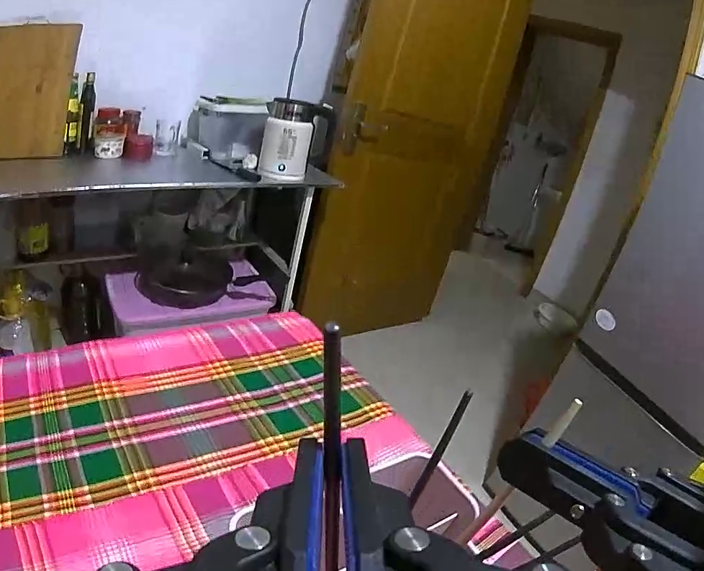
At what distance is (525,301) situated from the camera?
2.953m

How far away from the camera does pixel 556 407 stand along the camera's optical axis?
111.4 centimetres

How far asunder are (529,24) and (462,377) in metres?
2.734

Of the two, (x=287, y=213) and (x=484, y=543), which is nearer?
(x=484, y=543)

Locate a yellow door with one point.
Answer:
[427,108]

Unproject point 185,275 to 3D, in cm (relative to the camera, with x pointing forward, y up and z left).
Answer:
(131.0, 3.8, 51.6)

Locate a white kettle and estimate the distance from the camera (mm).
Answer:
(286, 148), 1230 mm

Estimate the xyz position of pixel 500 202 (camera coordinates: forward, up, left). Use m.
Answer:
(3.641, 0.738, -1.280)

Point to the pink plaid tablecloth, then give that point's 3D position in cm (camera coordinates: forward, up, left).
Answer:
(16, 482), at (28.6, -17.0, 30.6)

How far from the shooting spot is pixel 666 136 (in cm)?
82.5

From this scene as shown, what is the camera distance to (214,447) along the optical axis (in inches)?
15.92

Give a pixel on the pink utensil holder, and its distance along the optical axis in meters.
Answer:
(459, 490), 0.262 meters

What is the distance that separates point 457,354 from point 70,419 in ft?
6.216

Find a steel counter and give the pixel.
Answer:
(139, 184)

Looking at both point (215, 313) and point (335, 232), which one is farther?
point (335, 232)

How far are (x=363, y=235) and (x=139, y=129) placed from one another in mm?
922

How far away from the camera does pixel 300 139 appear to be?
48.53 inches

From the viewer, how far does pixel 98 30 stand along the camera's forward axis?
108.1cm

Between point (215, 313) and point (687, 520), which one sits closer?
point (687, 520)

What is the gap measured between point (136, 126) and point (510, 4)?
154.6 cm

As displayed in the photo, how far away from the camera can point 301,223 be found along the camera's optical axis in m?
1.396

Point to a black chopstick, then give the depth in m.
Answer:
[331,389], 0.119 m

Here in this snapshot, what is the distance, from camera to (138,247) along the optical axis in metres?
1.388
